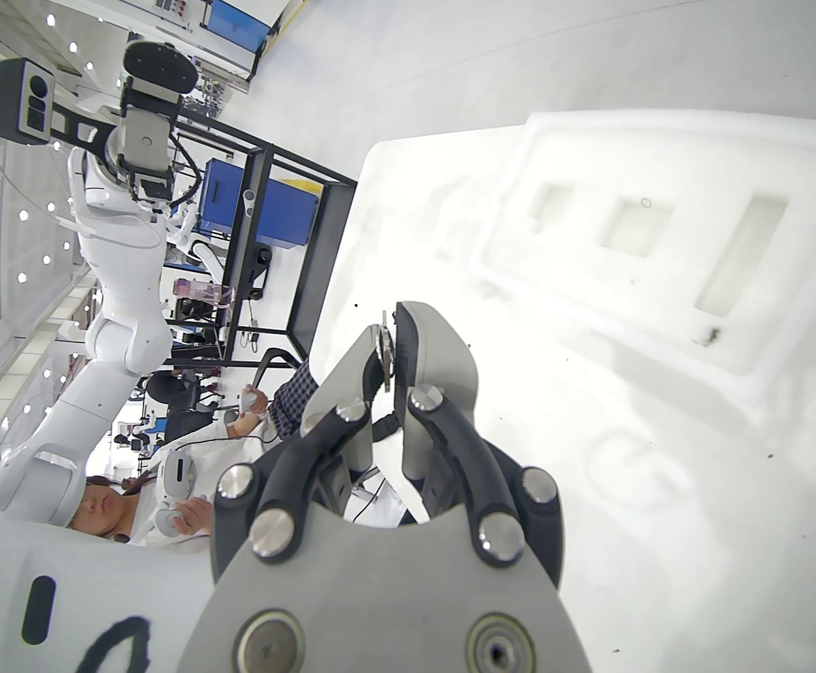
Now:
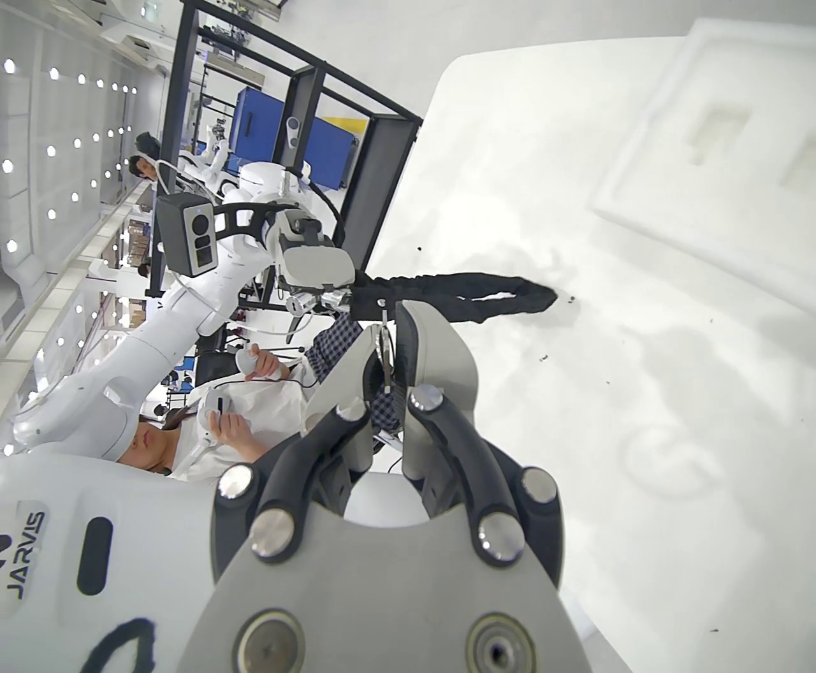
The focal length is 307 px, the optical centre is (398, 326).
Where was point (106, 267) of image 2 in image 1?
[77, 329]
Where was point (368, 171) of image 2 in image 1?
[324, 230]
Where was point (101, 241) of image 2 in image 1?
[72, 303]
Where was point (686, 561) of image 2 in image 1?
[577, 581]
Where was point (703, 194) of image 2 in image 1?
[542, 257]
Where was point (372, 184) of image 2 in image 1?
[328, 242]
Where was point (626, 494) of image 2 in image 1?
hidden
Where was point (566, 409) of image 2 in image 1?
hidden
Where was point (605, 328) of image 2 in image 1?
[494, 370]
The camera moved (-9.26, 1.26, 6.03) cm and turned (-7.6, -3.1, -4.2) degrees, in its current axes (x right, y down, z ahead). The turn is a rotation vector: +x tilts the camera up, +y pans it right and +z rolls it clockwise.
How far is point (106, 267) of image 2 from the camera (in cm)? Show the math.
Match in image 1: (77, 329)
Lens distortion: too large to triangulate
Depth by eye ≈ 439.8 cm
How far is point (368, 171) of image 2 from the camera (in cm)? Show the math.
Match in image 1: (324, 230)
Lens distortion: small
Corrected for the turn = (324, 230) rotated by (7.6, 3.1, 4.2) degrees = (347, 180)
Disparity in x = 347 − 368 = -21 px
Pixels from centre = 347 − 398 = -51 px
Depth = (focal length × move right − pixels from centre × move ahead) ÷ disparity = (307 × (-9.26) − (-51) × 6.03) ÷ (-21) = (-2842.82 − (-307.53)) ÷ (-21) = -2535.29 ÷ (-21) = 120.7 cm
